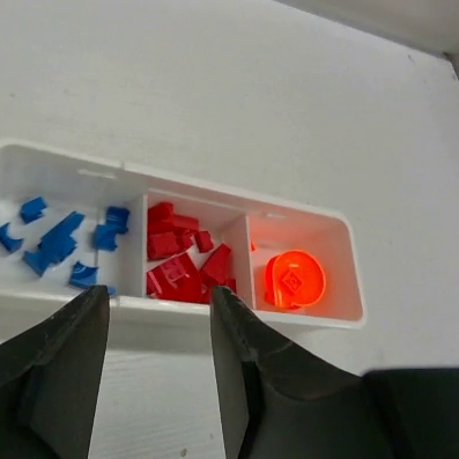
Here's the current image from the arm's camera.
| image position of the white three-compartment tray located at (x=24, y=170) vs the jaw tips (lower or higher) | higher |
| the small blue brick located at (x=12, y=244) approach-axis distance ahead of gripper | 10.7 cm |
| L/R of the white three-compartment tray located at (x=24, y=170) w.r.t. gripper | left |
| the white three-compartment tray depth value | 29.6 cm |
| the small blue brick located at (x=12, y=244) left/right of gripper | left |
